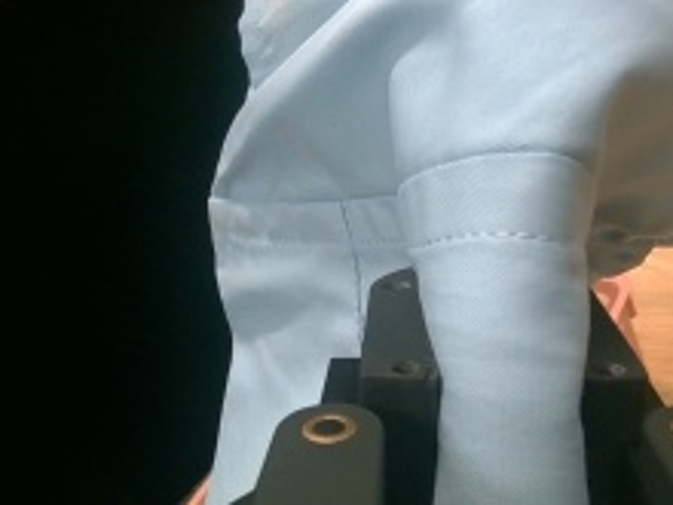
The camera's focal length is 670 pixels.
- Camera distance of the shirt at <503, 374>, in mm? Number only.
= 73
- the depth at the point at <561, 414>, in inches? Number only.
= 2.8
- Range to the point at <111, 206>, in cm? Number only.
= 94.0
